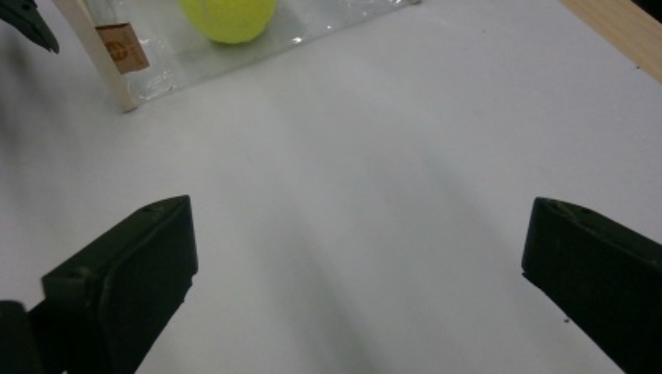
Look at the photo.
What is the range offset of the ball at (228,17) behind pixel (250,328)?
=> 3.8 cm
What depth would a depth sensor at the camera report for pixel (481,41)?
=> 26.9 cm
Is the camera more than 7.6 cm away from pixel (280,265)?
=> yes
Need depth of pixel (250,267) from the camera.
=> 18.8 cm
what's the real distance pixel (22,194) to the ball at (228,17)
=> 16.3 cm
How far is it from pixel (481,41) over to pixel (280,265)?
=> 23.3 cm
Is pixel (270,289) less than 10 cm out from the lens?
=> no
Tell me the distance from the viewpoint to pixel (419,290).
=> 18.6 cm
